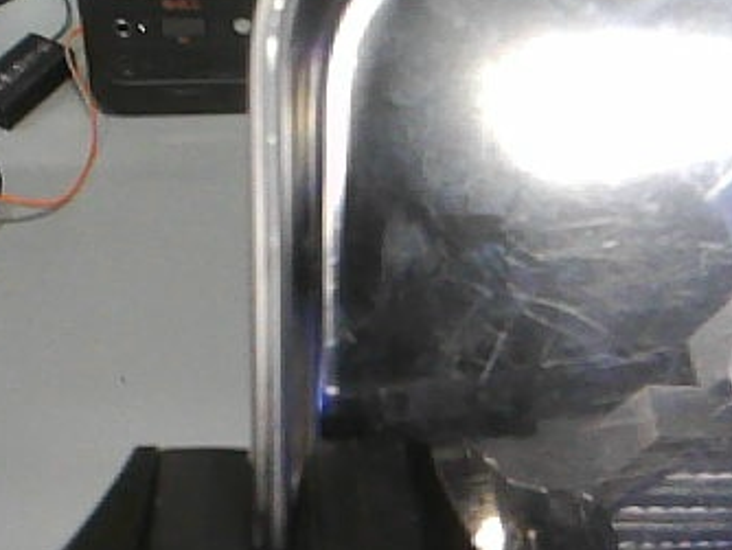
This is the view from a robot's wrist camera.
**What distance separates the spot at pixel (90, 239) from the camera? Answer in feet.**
5.3 feet

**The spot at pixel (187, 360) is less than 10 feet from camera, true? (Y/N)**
Y

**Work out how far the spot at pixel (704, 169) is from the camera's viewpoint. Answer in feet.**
0.5 feet

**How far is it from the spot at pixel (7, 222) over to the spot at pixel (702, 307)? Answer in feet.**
5.1 feet

